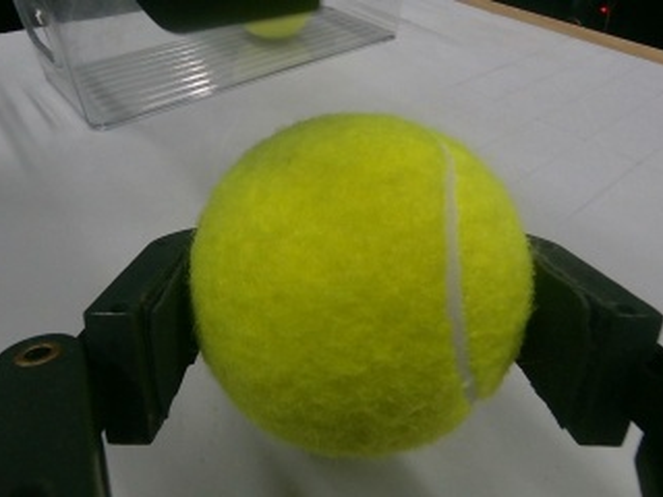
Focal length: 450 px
How wide is the tennis ball seen at <363, 264> where the fingers would close on it?
4.6 cm
please estimate depth for the tennis ball seen at <363, 264>
5.1 cm
